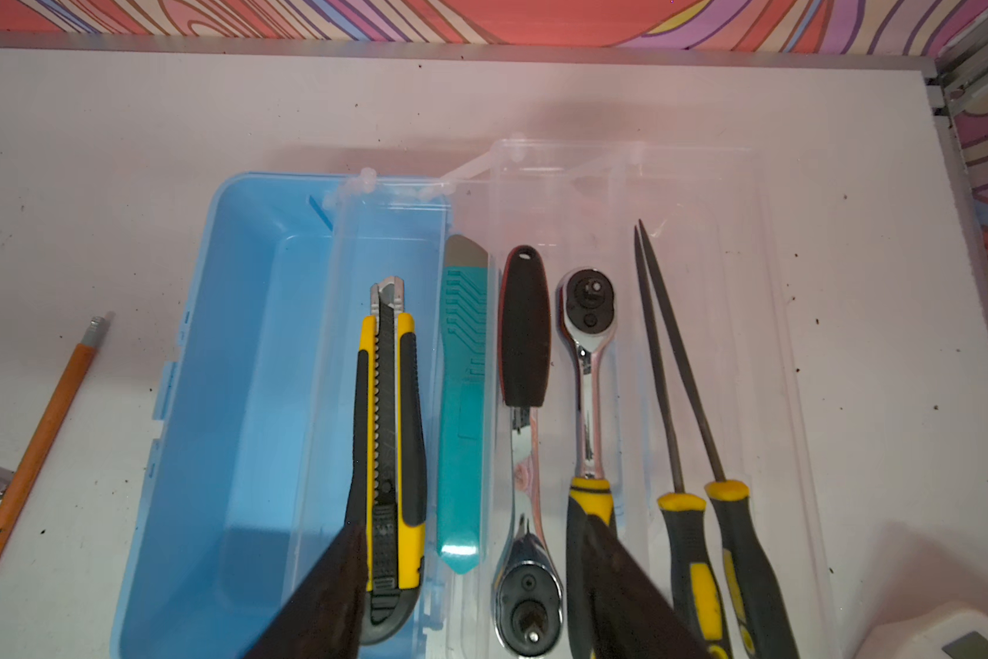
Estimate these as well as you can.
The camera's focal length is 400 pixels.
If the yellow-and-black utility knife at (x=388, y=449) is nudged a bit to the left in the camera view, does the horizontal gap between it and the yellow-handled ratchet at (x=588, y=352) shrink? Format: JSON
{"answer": "no"}
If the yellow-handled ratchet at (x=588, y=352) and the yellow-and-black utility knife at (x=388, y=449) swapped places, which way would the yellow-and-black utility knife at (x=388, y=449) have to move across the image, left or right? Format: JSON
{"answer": "right"}
